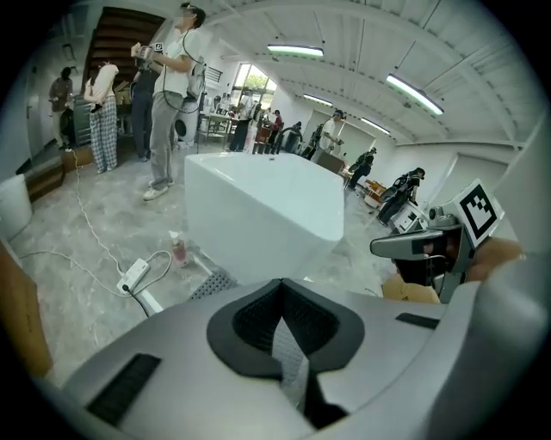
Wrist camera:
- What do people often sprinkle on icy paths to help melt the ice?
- Salt
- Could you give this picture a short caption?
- A gripper's-eye view of a busy indoor workspace with people standing around a big white tub-like object.
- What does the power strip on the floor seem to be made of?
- Its casing looks like white plastic.
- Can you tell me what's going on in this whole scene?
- This is a wide, fisheye view of a bright indoor space with a sloping white ceiling and long strip lights. Several people are standing around the room, some of them holding equipment, while a gripper fills the foreground. Cables run across the floor on the left, and another device with a black-and-white square marker is on the right.
- Need depth of the point located at (x=213, y=284) from the camera. I need it in cm.
- 62.2 cm
